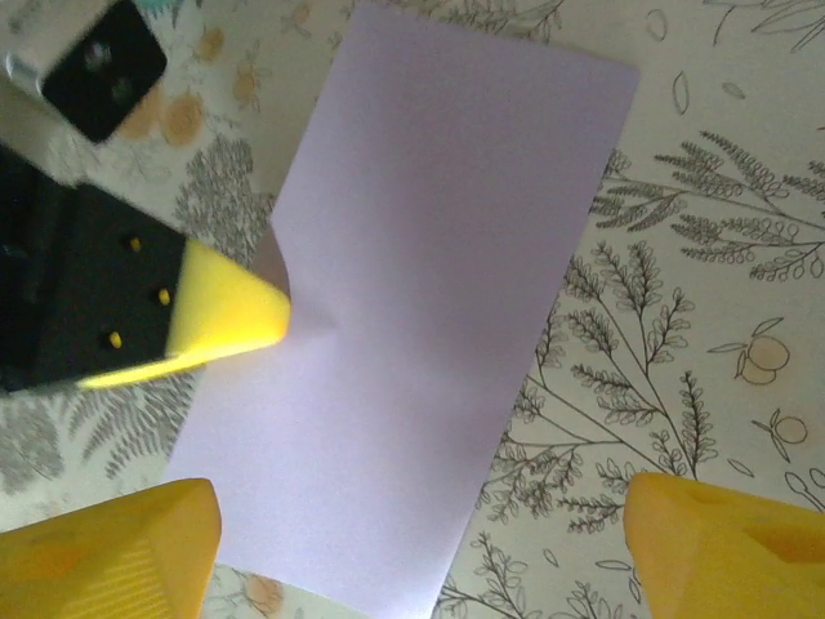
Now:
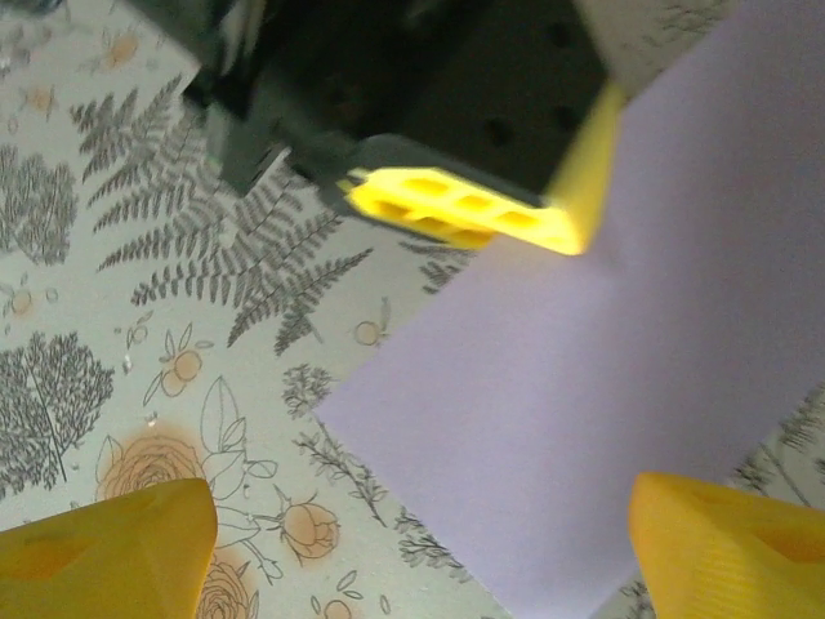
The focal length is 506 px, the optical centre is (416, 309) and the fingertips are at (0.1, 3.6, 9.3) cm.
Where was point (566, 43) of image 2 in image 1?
[138, 242]
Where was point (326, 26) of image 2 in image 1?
out of view
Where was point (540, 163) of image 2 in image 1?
[153, 337]
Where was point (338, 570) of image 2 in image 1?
[290, 613]
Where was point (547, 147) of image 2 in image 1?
[154, 322]
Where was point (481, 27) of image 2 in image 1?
[69, 272]
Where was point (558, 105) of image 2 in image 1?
[153, 284]
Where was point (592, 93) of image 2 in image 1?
[178, 258]
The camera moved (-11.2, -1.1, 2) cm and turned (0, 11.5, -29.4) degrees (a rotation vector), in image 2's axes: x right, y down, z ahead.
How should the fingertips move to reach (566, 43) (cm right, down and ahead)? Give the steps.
Same point in image 1: (138, 242)
Lens distortion: small
Without the rotation = (138, 242) rotated by (0, -11.5, 29.4) degrees = (75, 60)
Disparity in x = 75 − 566 = -491 px
Pixels from centre = 75 − 416 = -341 px
Depth = (focal length × move right − pixels from centre × move ahead) ÷ disparity = (506 × (-11.2) − (-341) × 2) ÷ (-491) = (-5667.2 − (-682)) ÷ (-491) = -4985.2 ÷ (-491) = 10.2 cm
Right of the camera = (x − centre x) × depth ÷ focal length = (566 − 416) × 10.2 ÷ 506 = 3.0 cm
Down from the camera = (y − centre y) × depth ÷ focal length = (43 − 309) × 10.2 ÷ 506 = -5.4 cm
Offset = (right, down, depth) − fingertips = (3.0, -5.4, 10.2) − (0.1, 3.6, 9.3) = (2.9, -9.0, 0.9) cm
Would closing now pinch that exact spot? no
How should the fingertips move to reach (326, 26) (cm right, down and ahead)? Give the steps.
Same point in image 1: out of view, so can't triangulate
Estimated depth ≈ 8.7 cm
Right of the camera = (x − centre x) × depth ÷ focal length = (326 − 416) × 8.7 ÷ 506 = -1.5 cm
Down from the camera = (y − centre y) × depth ÷ focal length = (26 − 309) × 8.7 ÷ 506 = -4.9 cm
Offset = (right, down, depth) − fingertips = (-1.5, -4.9, 8.7) − (0.1, 3.6, 9.3) = (-1.6, -8.5, -0.6) cm
Would closing now pinch that exact spot? no
